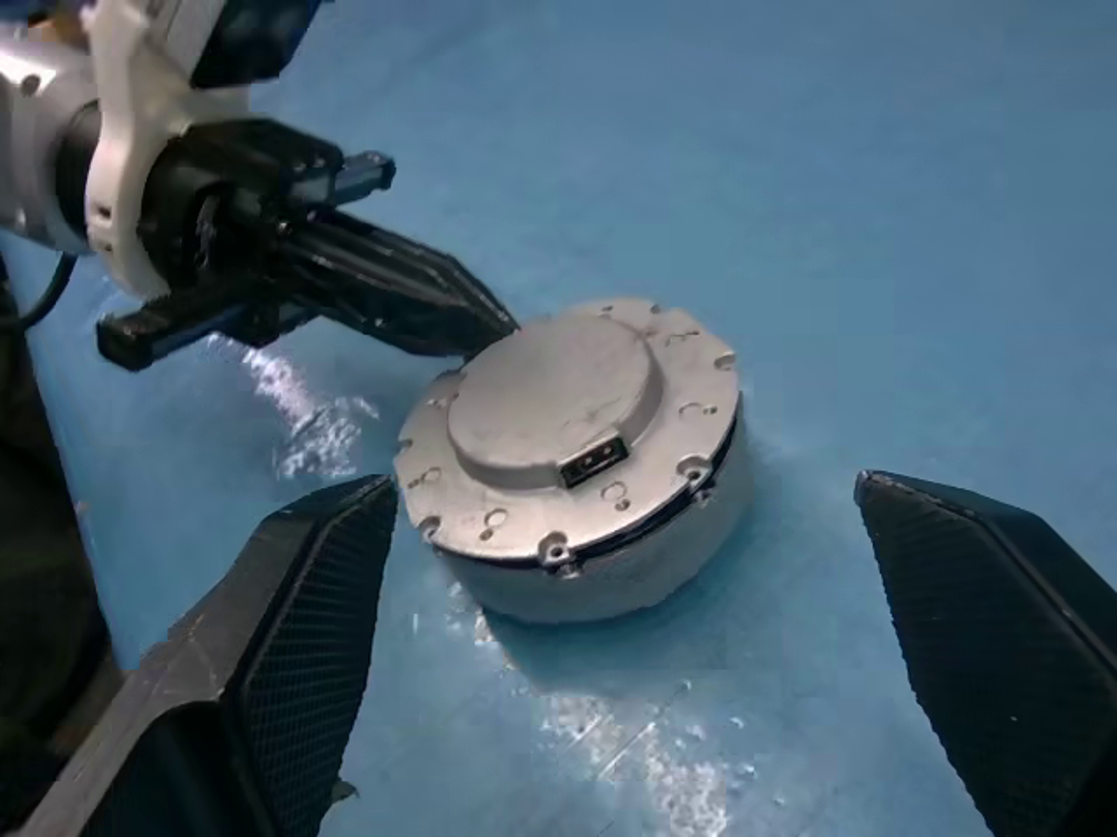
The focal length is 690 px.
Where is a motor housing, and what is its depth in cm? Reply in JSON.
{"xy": [585, 523], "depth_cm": 14.8}
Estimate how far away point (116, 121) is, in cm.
16.9
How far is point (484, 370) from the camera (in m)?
0.181
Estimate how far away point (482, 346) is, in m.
0.195
